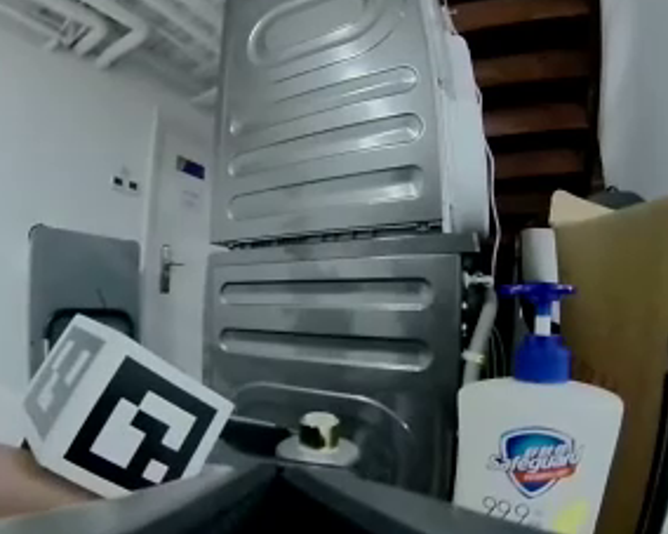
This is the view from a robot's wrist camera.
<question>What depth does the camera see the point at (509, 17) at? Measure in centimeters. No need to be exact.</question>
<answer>About 132 centimetres</answer>
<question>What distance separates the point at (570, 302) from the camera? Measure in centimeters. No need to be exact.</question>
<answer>About 55 centimetres</answer>
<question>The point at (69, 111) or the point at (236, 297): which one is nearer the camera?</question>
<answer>The point at (236, 297)</answer>
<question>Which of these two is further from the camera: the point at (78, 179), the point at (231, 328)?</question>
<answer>The point at (78, 179)</answer>
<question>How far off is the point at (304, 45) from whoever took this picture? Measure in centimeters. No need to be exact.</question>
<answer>About 67 centimetres</answer>
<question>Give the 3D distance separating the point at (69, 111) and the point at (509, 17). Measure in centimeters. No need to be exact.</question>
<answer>About 229 centimetres</answer>
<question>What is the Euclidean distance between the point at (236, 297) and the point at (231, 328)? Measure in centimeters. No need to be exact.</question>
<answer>About 6 centimetres</answer>
